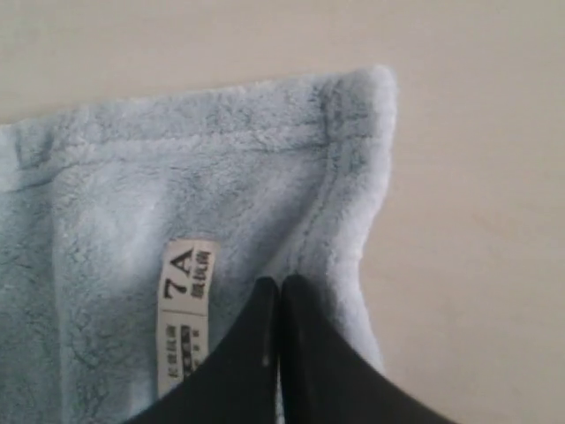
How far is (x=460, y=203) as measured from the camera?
123mm

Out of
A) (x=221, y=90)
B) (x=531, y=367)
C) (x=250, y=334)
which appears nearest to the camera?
(x=250, y=334)

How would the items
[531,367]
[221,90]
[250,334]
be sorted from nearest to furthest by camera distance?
[250,334] < [531,367] < [221,90]

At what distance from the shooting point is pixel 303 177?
0.419 ft

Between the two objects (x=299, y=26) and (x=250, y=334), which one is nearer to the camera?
(x=250, y=334)

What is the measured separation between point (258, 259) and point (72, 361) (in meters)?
0.066

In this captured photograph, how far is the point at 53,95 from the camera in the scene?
15.6 cm

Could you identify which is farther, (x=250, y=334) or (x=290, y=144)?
(x=290, y=144)

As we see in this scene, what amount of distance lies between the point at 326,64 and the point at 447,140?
0.141 ft

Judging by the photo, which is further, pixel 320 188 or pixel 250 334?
pixel 320 188

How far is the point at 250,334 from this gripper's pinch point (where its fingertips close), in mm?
35

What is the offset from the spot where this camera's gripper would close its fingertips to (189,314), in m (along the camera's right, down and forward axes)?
(-0.026, 0.003, 0.008)

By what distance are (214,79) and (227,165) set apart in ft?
0.101

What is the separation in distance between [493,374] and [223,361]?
8.0 centimetres

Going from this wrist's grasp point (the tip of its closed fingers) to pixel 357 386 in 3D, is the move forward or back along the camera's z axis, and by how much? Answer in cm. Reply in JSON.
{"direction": "back", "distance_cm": 5.1}

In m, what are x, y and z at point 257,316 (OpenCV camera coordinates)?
(-0.005, 0.026, 0.093)

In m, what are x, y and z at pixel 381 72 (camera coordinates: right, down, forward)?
(0.029, -0.035, 0.125)

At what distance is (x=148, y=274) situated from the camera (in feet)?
0.444

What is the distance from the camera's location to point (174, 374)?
12.8cm

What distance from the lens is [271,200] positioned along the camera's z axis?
128 mm

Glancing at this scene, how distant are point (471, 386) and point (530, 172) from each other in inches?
2.35

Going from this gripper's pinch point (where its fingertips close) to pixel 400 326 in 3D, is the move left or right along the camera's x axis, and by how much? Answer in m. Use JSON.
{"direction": "right", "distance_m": 0.034}

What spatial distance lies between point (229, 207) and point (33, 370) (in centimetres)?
8.4

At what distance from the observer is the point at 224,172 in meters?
0.134

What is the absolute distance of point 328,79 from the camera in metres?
0.129

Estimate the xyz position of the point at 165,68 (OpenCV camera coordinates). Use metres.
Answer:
(-0.039, -0.043, 0.148)

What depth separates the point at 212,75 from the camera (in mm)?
144
